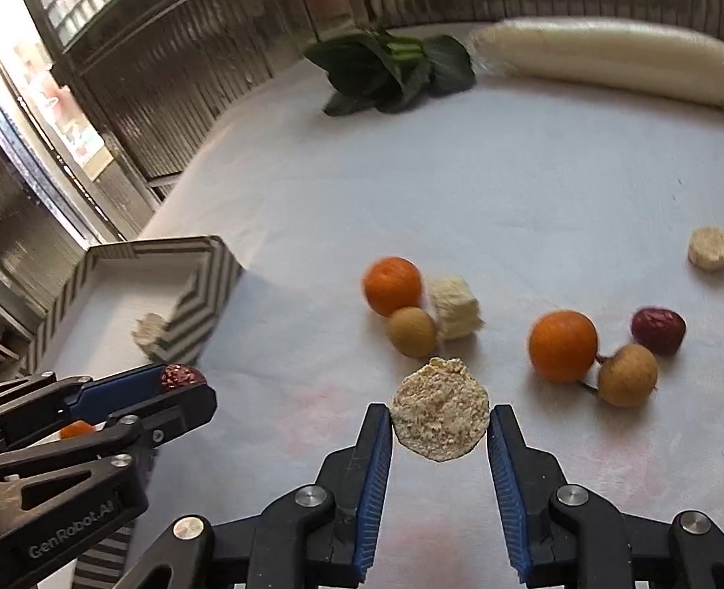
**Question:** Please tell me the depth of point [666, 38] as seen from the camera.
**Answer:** 22.6 centimetres

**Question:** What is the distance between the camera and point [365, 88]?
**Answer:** 40.1 centimetres

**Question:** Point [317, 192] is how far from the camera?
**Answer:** 32.4 centimetres

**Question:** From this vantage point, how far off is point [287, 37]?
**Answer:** 59.7 centimetres

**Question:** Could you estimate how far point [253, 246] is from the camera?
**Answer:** 31.1 centimetres

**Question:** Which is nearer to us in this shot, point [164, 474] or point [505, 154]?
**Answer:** Point [164, 474]

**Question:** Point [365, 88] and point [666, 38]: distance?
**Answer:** 30.3 centimetres

